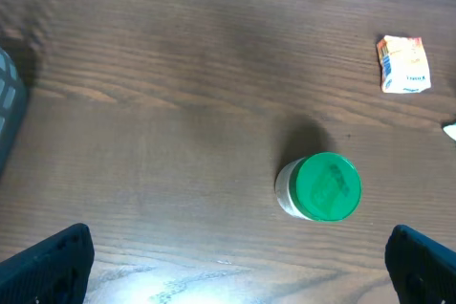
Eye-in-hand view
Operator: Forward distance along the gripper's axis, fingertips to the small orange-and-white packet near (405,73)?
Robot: Around 12.4 in to go.
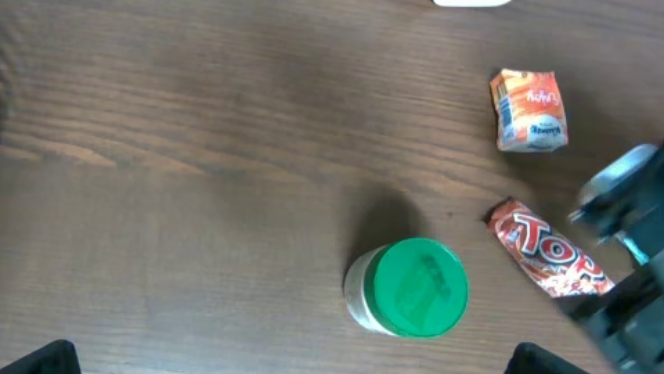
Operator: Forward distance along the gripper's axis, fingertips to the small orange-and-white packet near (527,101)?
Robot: Around 12.9 in to go.
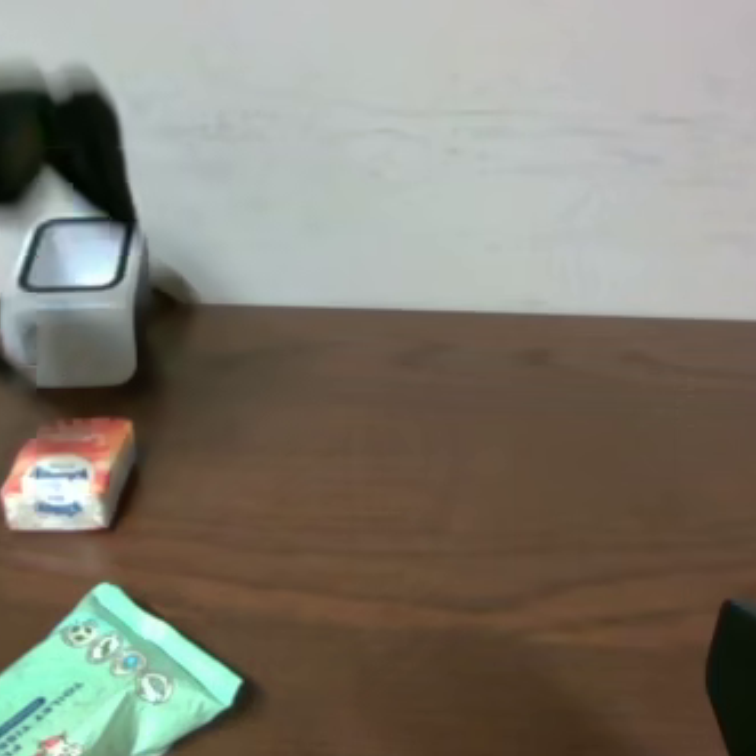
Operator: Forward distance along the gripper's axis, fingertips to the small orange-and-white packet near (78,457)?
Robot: Around 9.8 in to go.
